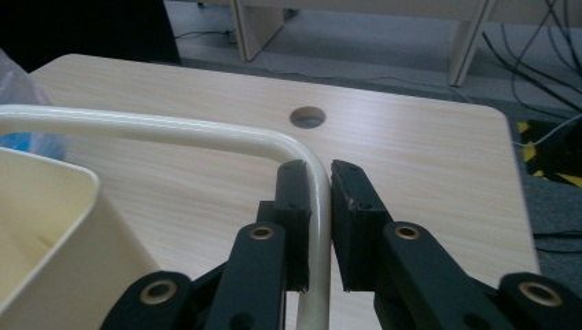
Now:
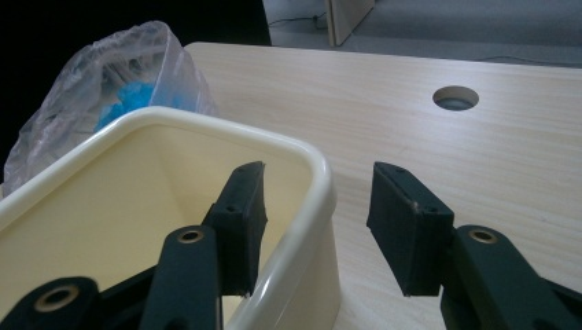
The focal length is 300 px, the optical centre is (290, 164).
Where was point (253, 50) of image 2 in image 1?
[133, 66]
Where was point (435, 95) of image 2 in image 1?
[293, 114]
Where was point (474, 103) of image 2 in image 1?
[323, 121]
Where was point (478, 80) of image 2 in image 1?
[328, 102]
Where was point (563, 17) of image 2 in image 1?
[431, 47]
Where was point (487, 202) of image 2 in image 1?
hidden
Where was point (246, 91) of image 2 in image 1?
[119, 108]
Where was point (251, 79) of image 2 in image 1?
[127, 96]
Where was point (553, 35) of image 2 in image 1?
[425, 61]
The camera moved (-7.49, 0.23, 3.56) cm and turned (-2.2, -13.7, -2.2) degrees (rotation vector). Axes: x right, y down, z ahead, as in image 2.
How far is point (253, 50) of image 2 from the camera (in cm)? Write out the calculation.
Match in image 1: (133, 66)
Lens distortion: small
Without the rotation = (133, 66) rotated by (2.2, 13.7, 2.2) degrees = (218, 58)
Parallax in x = 218 - 253 = -35 px
Pixels from centre = 218 - 290 = -72 px
Depth = (focal length × move right - pixels from centre × move ahead) / parallax = (300 × (-7.49) - (-72) × 3.56) / (-35) = (-2247 - (-256.32)) / (-35) = -1990.68 / (-35) = 56.9 cm
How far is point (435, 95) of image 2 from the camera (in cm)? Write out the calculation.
Match in image 1: (293, 114)
Lens distortion: small
Without the rotation = (293, 114) rotated by (2.2, 13.7, 2.2) degrees = (369, 102)
Parallax in x = 369 - 435 = -66 px
Pixels from centre = 369 - 290 = 79 px
Depth = (focal length × move right - pixels from centre × move ahead) / parallax = (300 × (-7.49) - 79 × 3.56) / (-66) = (-2247 - 281.24) / (-66) = -2528.24 / (-66) = 38.3 cm
